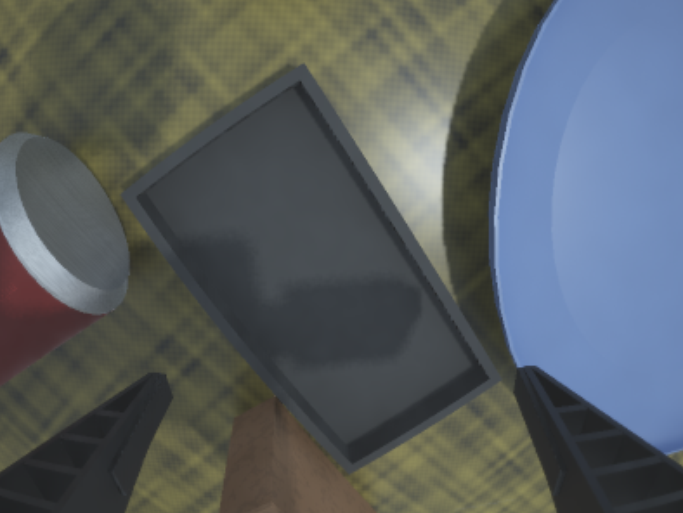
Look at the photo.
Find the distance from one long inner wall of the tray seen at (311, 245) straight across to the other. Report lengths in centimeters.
5.5
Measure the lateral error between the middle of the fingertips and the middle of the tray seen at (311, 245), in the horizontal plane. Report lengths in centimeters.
1.0
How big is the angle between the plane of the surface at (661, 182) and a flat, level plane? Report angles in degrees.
0
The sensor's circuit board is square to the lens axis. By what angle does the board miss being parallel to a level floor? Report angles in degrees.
16
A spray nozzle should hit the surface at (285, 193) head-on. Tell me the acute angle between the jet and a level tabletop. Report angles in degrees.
90
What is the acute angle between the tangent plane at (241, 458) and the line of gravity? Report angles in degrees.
0
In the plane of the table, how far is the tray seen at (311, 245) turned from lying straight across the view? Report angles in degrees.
57
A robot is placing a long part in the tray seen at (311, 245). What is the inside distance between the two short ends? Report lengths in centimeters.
10.9
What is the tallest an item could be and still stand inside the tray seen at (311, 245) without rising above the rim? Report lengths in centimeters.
1.0
